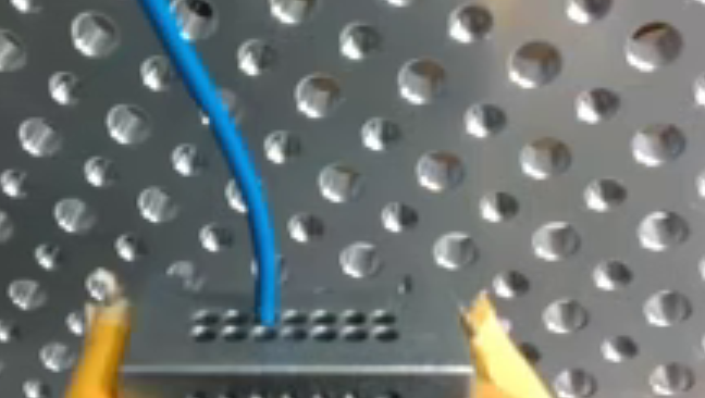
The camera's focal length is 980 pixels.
**How far is the metal connector @ (301, 360) from where the picture was taken in mm?**
Around 115 millimetres.

**Quick one: depth of pixel (125, 184) in mm?**
That's 205 millimetres.

**Compare pixel (194, 380) with pixel (301, 102): which one is closer to the camera?**
Pixel (194, 380) is closer.

**Could you estimate how far pixel (174, 249) is from the camera in mm?**
Maybe 214 millimetres.

**Looking at this photo, what's the depth of pixel (504, 282) in mm?**
213 millimetres, roughly.

